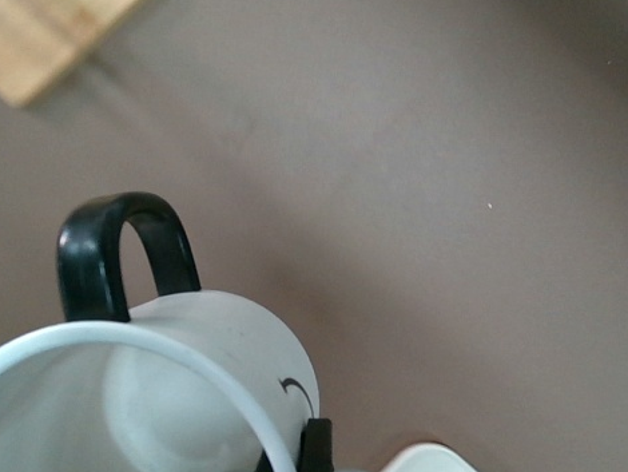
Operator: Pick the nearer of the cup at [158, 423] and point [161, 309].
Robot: point [161, 309]
